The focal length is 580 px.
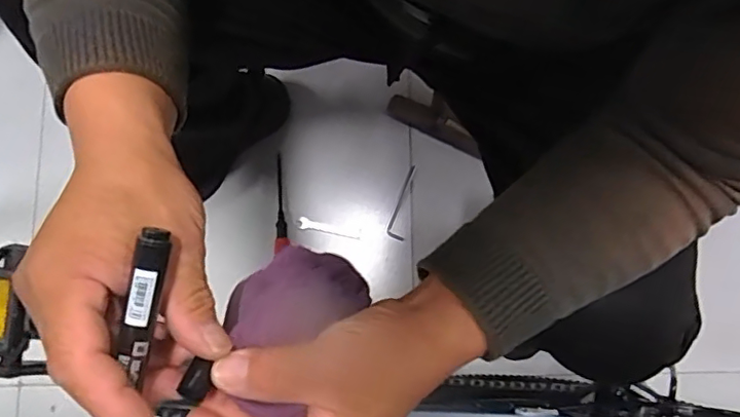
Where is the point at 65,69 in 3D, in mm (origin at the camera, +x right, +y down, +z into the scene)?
(-171, -78, 333)

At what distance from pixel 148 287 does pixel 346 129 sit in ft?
2.252

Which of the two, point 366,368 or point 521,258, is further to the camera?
point 521,258

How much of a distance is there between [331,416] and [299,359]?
31mm

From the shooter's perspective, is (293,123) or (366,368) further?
(293,123)

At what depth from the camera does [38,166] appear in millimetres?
964

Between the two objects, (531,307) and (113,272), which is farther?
(531,307)

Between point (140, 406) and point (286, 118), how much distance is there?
70.7 cm

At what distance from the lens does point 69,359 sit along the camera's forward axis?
248 millimetres

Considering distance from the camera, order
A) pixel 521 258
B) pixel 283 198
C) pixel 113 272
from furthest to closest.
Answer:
pixel 283 198 → pixel 521 258 → pixel 113 272

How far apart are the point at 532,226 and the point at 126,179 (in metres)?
0.220

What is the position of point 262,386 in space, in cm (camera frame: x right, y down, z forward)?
(-5.2, 8.7, 28.4)

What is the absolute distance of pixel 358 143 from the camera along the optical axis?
930mm

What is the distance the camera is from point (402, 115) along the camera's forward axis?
3.030 ft

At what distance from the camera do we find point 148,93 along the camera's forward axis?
1.084 feet

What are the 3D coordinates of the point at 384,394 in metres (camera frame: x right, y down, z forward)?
(0.008, 0.093, 0.287)

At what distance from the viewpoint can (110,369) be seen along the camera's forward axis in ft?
0.830

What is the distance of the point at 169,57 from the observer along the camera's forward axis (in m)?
0.366

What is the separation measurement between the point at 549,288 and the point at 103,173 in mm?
243

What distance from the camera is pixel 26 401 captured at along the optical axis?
0.897 meters

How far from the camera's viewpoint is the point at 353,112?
0.928 meters

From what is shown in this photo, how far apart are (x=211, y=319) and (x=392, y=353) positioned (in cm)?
9.1

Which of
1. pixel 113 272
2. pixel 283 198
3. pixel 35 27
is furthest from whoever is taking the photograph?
pixel 283 198
